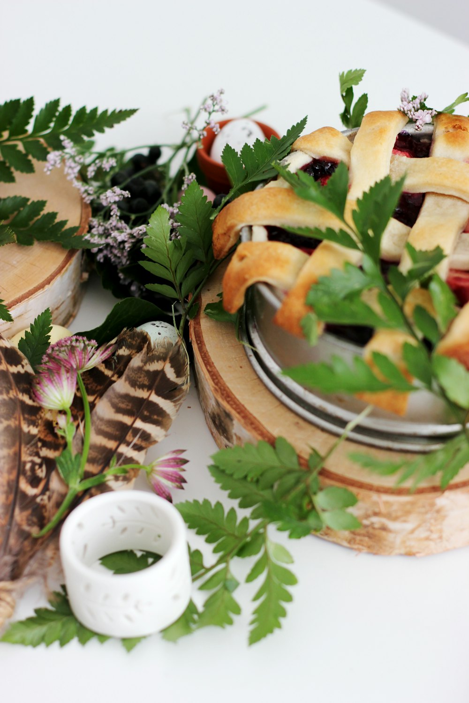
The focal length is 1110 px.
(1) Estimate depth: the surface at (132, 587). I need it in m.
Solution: Roughly 0.447m.
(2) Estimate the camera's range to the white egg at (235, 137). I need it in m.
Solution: Roughly 0.684m.
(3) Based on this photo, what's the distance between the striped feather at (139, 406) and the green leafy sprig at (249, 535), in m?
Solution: Roughly 0.090m.
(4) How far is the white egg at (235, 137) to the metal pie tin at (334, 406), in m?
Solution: Roughly 0.240m.
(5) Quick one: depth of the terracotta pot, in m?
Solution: Roughly 0.685m.
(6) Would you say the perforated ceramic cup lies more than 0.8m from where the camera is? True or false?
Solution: False.
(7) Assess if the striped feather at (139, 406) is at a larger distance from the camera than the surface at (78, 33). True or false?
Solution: False.
